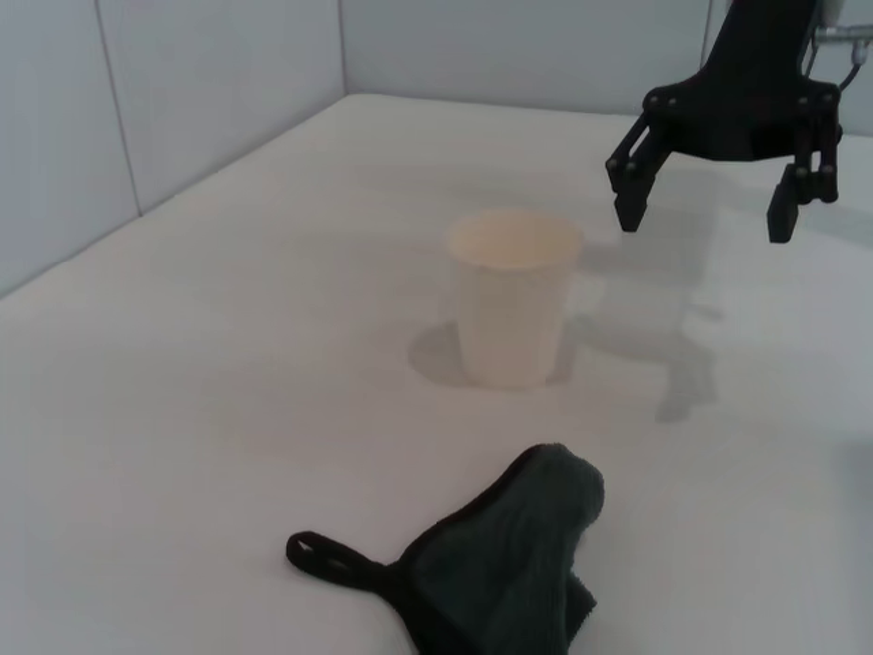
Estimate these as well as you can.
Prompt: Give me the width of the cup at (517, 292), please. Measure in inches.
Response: Looks like 2.3 inches.

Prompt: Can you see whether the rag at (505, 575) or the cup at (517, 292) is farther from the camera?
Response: My answer is the cup.

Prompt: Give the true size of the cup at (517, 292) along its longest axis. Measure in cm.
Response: Looks like 9.7 centimeters.

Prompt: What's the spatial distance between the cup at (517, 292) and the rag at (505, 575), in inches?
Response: Around 5.7 inches, point to point.

